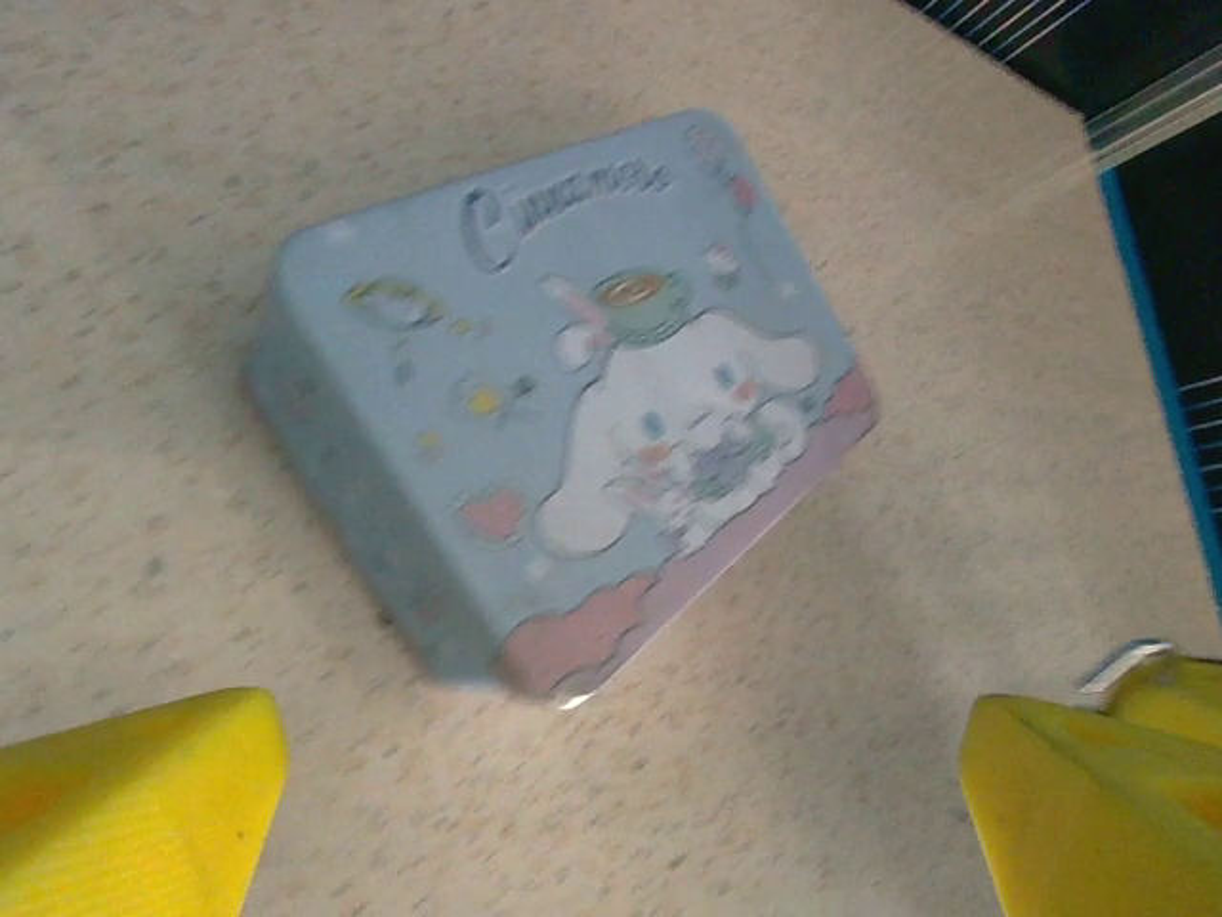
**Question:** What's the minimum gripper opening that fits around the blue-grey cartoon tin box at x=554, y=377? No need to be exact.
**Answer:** Close to 13 centimeters.

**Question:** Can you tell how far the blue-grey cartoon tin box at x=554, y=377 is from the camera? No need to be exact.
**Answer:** That's 20 centimeters.

